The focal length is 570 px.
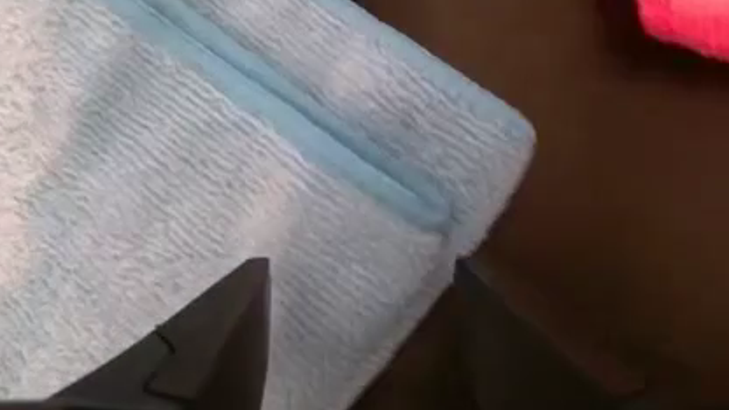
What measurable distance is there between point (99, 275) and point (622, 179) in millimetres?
115

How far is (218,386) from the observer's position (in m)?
0.07

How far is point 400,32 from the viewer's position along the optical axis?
0.13 meters

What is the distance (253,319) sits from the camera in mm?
84

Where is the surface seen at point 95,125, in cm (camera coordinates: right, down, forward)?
(-6.2, -1.8, 12.5)

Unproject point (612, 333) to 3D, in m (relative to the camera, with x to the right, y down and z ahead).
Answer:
(0.048, 0.025, 0.117)

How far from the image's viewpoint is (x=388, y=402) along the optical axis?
0.397ft

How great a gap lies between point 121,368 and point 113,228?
0.07m

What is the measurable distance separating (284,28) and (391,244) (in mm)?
56

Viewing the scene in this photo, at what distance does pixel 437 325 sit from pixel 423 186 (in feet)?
0.10

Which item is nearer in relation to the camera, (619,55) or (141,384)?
(141,384)

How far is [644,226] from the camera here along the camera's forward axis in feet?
0.39

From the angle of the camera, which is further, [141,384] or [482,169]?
[482,169]

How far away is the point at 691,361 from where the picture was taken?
4.47 inches

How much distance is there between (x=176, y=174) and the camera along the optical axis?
0.408ft

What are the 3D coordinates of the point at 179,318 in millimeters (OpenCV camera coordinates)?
(-25, 15, 76)

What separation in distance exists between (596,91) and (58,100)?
0.396 feet

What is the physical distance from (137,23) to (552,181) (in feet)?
0.32

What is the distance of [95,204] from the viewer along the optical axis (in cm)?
12.6

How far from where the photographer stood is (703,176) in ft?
0.39
